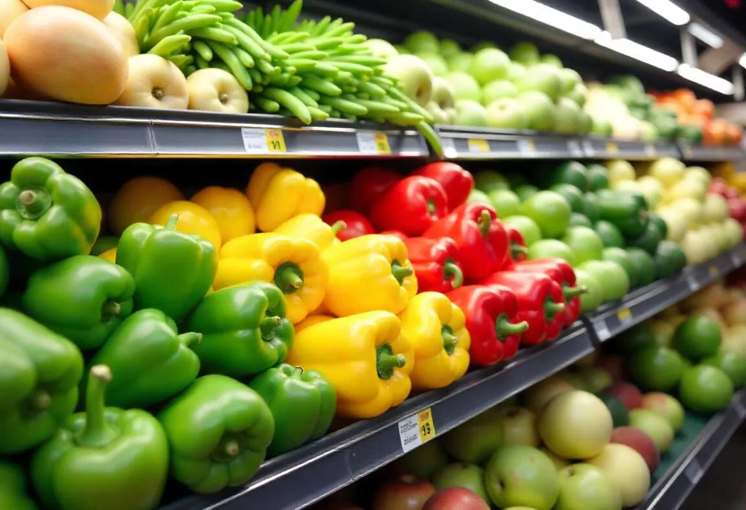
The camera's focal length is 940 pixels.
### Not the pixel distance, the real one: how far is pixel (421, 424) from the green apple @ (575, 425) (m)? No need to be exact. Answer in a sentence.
Between pixel (421, 424) and the green apple @ (575, 425), the distance is 0.28 meters.

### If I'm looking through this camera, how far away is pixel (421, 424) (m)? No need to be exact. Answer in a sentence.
The estimated depth of pixel (421, 424) from the camera is 0.77 meters.

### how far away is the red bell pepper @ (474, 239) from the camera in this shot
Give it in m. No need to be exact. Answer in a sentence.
Measured from the camera, the red bell pepper @ (474, 239) is 0.95 meters away.

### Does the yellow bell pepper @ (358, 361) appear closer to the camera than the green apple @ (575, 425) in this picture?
Yes.

